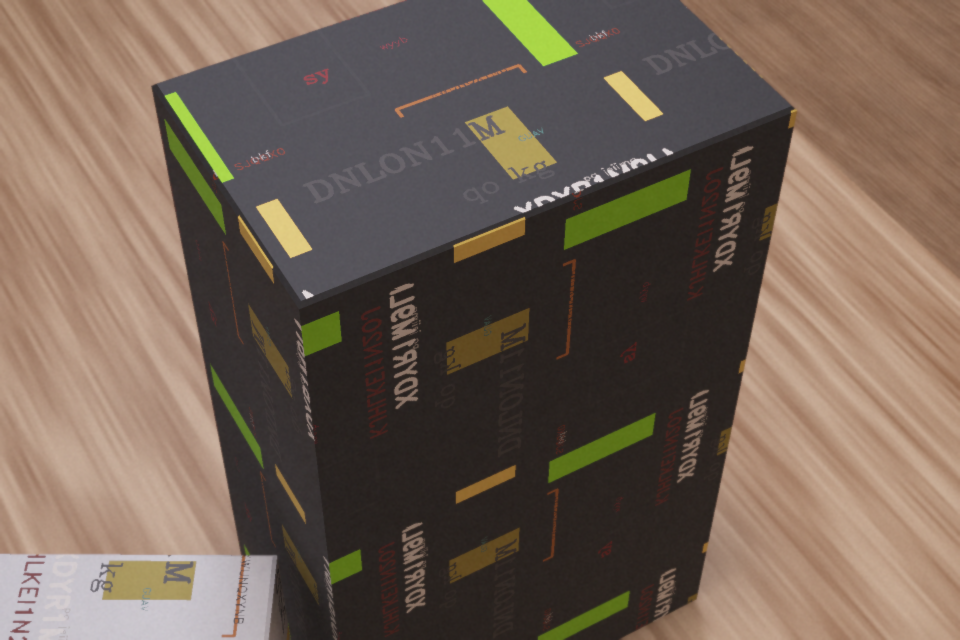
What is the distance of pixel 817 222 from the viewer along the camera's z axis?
1.621 feet

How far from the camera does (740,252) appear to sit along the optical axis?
302 millimetres

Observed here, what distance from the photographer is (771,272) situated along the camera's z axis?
0.479 m

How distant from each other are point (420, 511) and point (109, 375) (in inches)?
6.87

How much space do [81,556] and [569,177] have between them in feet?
0.438

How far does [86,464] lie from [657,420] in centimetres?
17.7

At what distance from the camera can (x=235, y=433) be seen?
0.339 meters

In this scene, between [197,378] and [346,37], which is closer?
[346,37]

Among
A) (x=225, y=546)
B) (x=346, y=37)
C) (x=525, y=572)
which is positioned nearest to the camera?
(x=346, y=37)

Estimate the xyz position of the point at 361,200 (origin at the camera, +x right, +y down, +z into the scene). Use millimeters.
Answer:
(-20, -20, 262)

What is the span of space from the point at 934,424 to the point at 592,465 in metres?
0.154

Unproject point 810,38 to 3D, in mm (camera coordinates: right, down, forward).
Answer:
(425, -362, 2019)

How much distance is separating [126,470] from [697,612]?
15.8 centimetres

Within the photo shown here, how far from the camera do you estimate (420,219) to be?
0.260 m

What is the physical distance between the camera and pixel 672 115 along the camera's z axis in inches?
10.92

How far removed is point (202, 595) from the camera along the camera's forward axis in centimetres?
31.7

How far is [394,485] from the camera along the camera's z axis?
29.5 cm

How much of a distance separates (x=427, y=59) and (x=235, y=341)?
2.57 inches

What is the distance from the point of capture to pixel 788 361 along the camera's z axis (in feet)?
1.495

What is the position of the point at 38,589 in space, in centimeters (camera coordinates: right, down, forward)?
(-8.9, 5.4, 31.7)

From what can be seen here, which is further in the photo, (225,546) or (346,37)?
(225,546)

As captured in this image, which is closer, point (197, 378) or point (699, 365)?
point (699, 365)

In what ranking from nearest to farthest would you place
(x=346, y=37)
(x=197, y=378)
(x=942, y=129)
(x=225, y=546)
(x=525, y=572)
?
(x=346, y=37) → (x=525, y=572) → (x=225, y=546) → (x=197, y=378) → (x=942, y=129)
